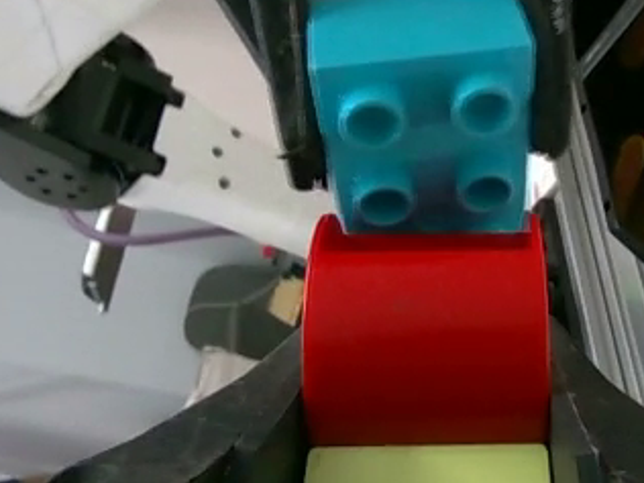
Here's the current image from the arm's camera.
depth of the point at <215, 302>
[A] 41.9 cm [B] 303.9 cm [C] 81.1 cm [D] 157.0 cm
[B] 303.9 cm
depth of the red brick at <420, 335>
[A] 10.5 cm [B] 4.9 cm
[A] 10.5 cm
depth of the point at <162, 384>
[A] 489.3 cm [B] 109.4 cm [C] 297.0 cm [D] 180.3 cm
[C] 297.0 cm
